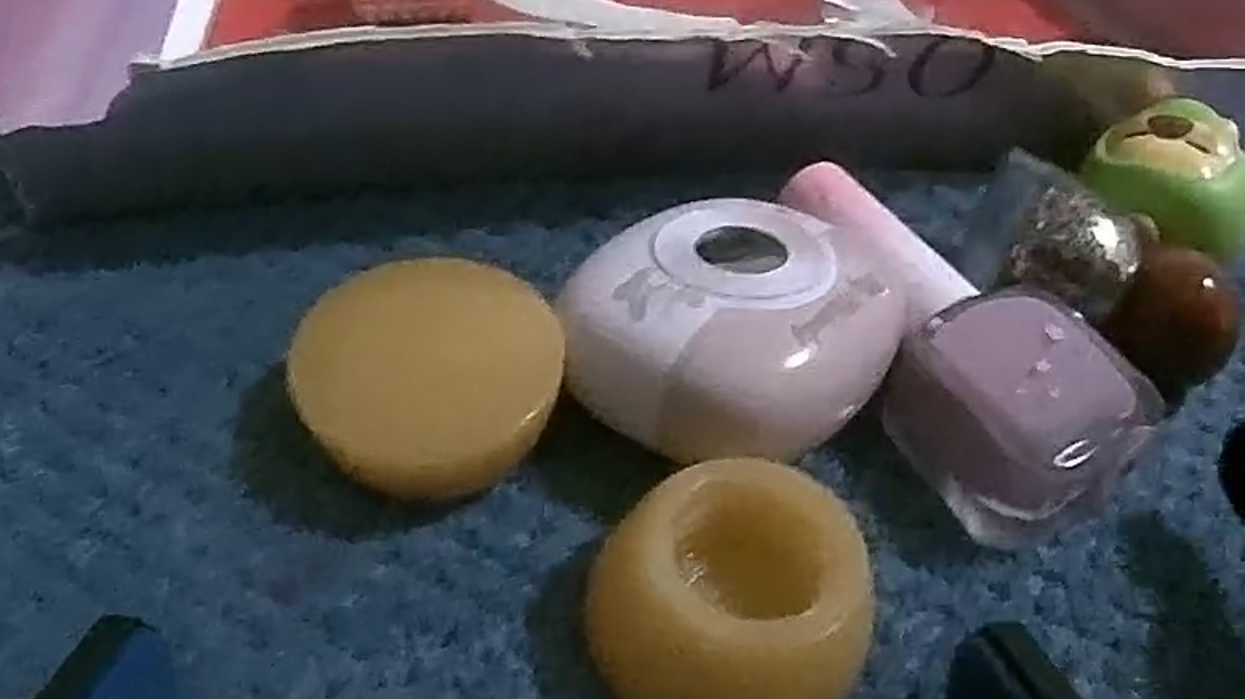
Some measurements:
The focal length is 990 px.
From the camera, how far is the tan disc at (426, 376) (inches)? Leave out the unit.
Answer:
5.2
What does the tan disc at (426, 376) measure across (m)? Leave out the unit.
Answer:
0.037
